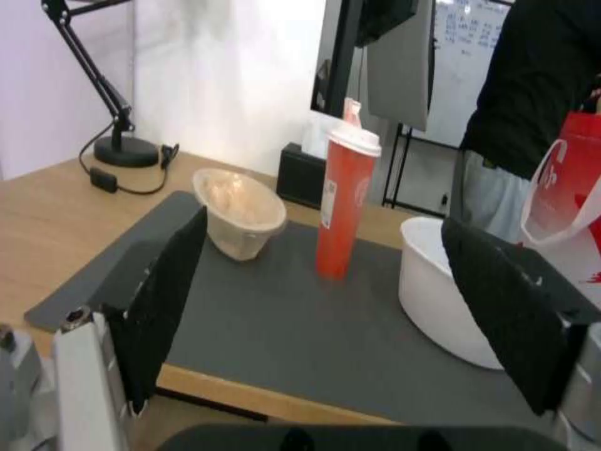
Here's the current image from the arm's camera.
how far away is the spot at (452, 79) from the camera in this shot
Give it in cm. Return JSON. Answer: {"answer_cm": 275.4}
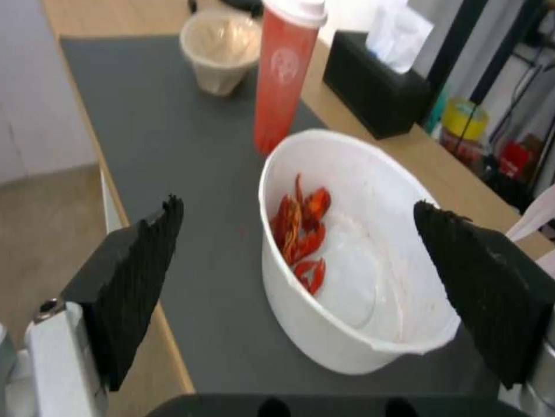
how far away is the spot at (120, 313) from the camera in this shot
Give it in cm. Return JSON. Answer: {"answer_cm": 7.7}
